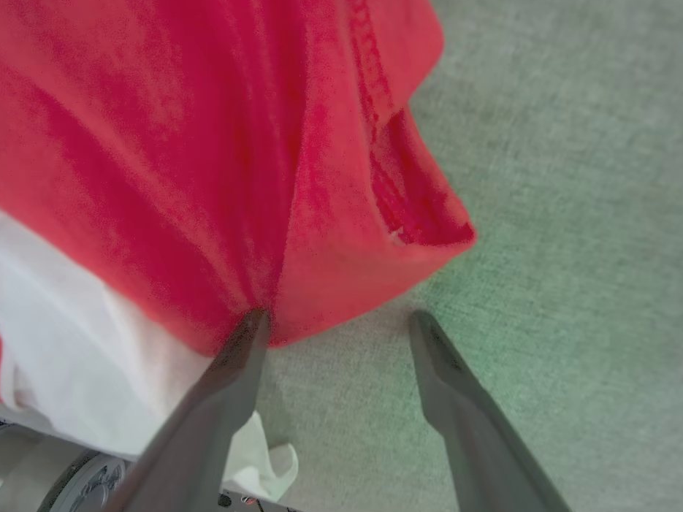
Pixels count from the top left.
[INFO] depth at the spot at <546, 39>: 7.8 cm
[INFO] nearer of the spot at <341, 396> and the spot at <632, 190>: the spot at <632, 190>
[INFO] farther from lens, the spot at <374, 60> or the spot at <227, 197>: the spot at <227, 197>
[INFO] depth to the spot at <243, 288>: 10.5 cm
